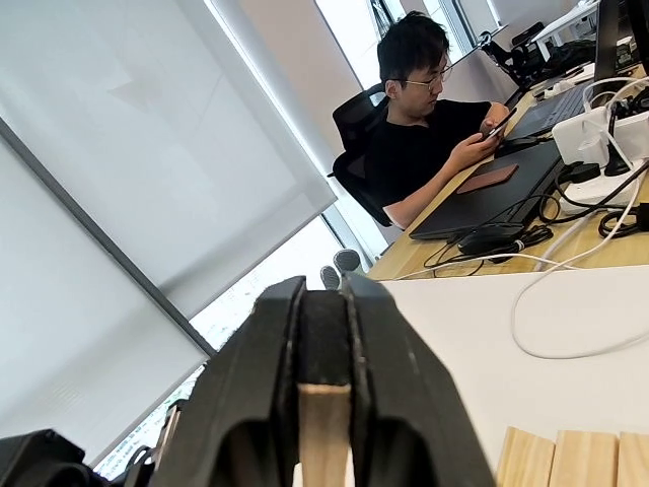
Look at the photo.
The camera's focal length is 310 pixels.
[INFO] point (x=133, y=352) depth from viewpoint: 133.2 cm.
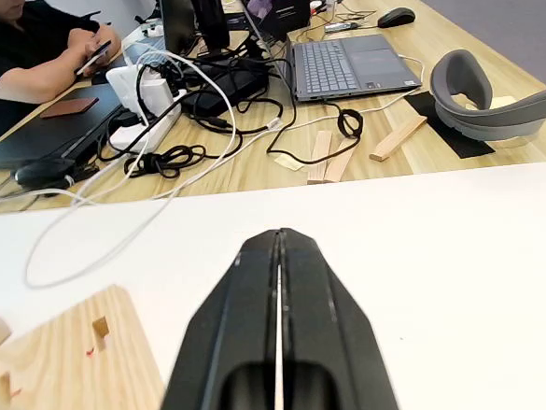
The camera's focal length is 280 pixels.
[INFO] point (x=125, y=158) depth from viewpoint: 52.3 cm.
